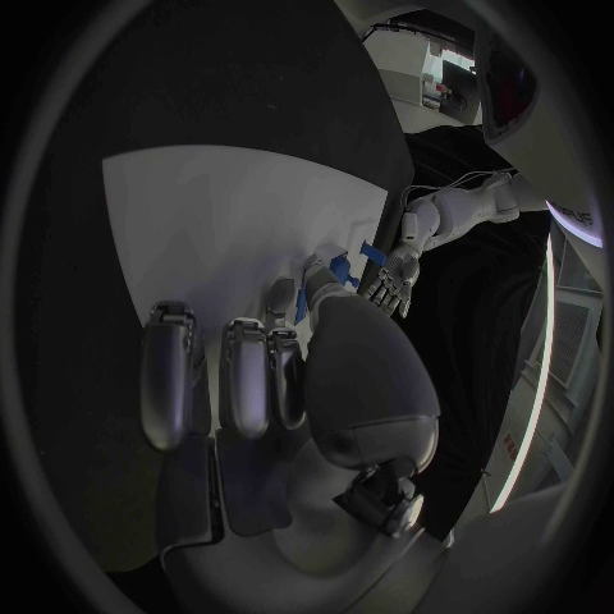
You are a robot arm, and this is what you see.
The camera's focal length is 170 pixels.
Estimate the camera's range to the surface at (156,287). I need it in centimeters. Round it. 7cm
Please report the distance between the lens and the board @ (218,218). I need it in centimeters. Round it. 8cm
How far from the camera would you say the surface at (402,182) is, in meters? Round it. 0.40m
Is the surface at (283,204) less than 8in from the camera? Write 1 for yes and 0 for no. 1
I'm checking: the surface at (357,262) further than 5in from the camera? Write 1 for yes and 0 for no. 1
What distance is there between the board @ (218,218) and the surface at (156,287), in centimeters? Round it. 4cm
